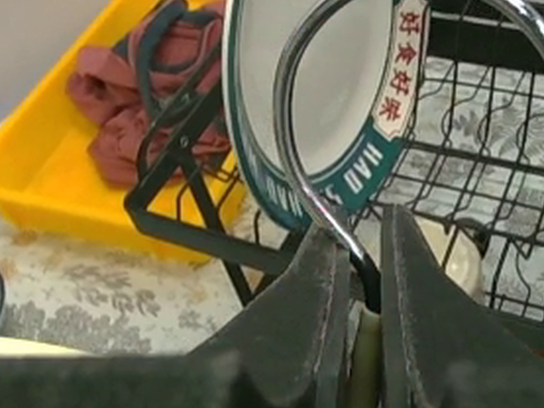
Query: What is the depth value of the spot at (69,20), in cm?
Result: 94.3 centimetres
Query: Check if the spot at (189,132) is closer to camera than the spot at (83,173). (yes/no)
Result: Yes
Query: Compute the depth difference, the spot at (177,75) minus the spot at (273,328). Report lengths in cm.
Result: 63.5 centimetres
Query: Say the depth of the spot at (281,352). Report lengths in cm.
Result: 8.2 centimetres
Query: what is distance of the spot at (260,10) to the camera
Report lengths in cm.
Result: 33.8 centimetres
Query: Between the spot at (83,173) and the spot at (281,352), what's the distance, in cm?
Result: 72.5 centimetres
